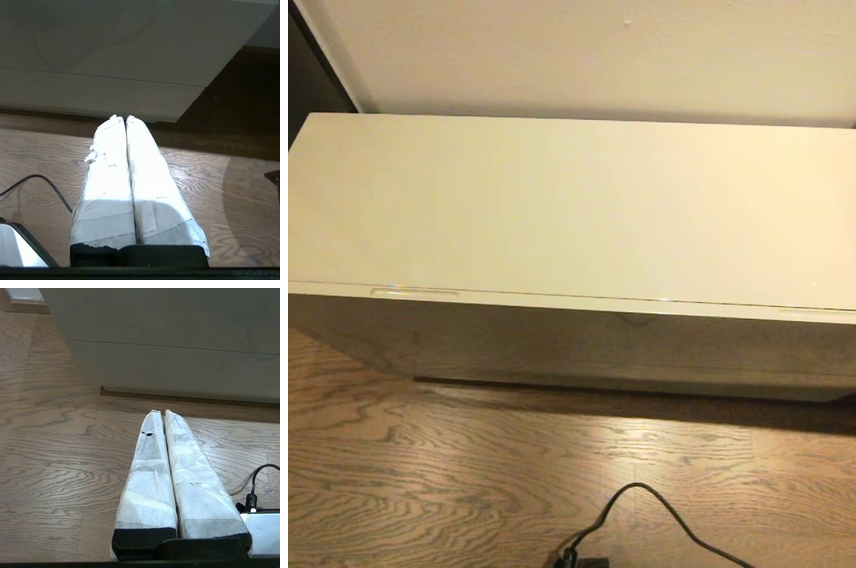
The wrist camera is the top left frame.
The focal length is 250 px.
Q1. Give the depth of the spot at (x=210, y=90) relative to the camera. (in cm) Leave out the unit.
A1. 100.9

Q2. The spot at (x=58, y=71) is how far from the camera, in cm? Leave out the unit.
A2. 56.6

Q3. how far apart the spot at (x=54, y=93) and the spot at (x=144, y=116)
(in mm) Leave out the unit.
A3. 294

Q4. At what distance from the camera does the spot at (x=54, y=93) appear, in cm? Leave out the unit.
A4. 67.9

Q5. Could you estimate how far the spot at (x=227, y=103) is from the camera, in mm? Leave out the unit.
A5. 1005

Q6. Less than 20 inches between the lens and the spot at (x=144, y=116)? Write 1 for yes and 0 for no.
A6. 0

